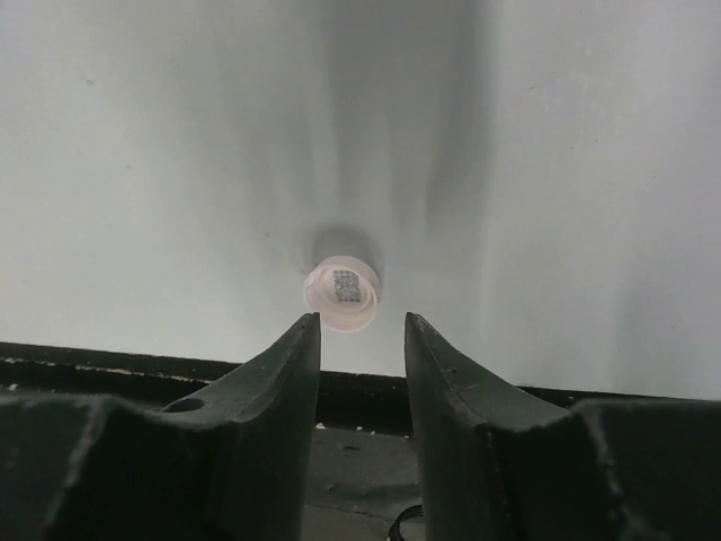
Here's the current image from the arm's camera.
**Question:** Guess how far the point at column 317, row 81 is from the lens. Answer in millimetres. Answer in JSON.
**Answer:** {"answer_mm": 150}

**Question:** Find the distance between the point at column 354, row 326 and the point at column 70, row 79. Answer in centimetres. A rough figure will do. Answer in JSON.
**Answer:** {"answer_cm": 15}

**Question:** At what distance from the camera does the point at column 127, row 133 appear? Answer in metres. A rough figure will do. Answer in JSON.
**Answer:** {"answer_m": 0.18}

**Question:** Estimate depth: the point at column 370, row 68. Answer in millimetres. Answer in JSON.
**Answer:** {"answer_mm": 144}

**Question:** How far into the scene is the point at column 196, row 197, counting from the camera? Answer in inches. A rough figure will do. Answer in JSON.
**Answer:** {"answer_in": 7}

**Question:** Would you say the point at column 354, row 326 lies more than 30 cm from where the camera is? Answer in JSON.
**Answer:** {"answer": false}

